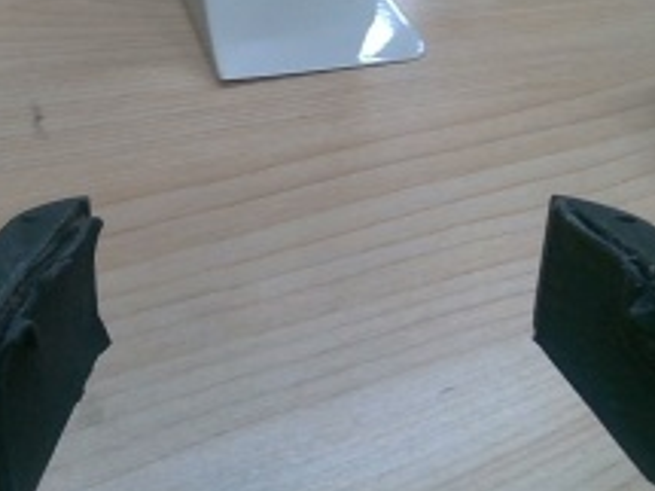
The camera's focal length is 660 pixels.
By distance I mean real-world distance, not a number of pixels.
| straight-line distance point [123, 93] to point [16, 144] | 40 mm |
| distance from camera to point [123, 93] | 214 mm |
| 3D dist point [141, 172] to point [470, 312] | 104 mm |
